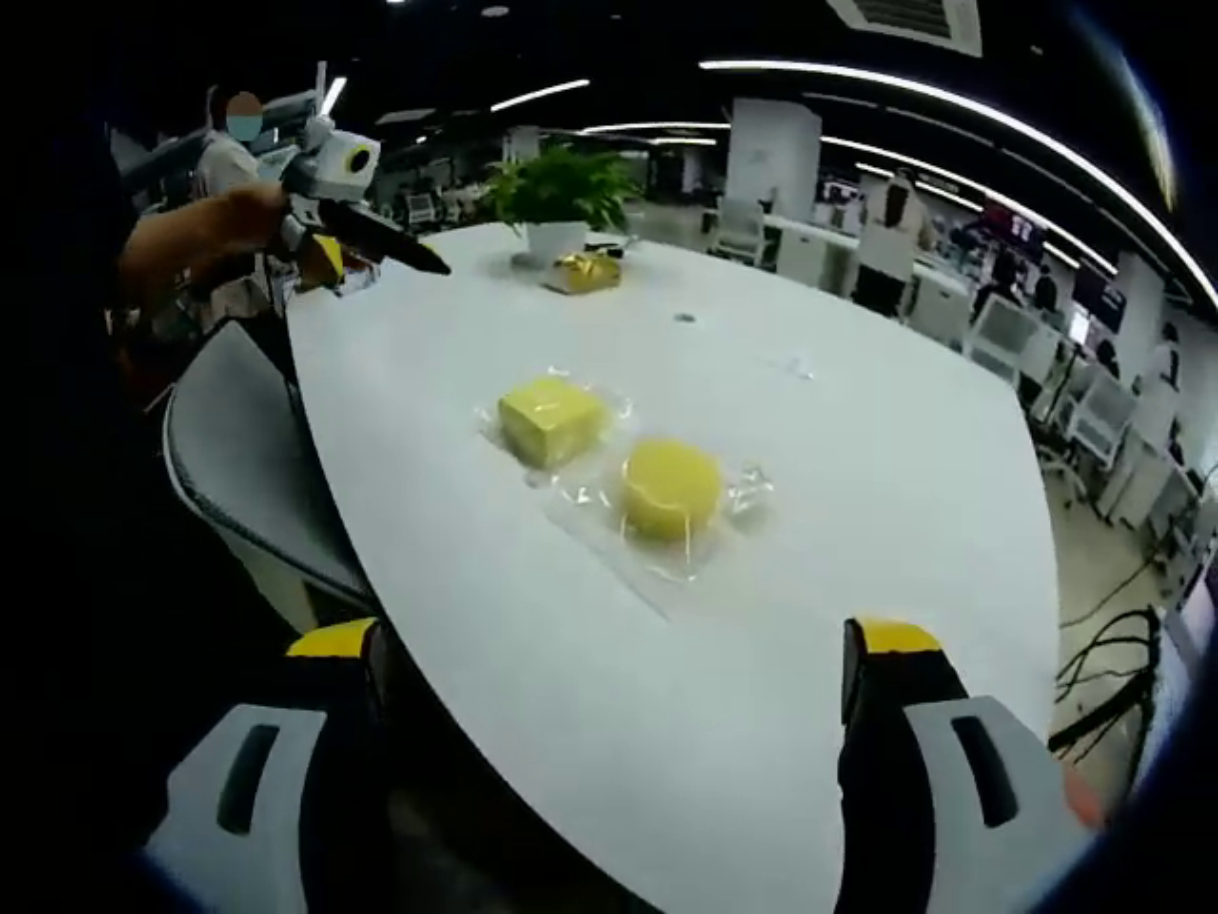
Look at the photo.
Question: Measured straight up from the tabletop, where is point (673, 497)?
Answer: 3.4cm

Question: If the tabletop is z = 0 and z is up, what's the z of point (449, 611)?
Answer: 0.0cm

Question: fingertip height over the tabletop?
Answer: 12.1cm

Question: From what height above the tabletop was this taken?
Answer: 24.4cm

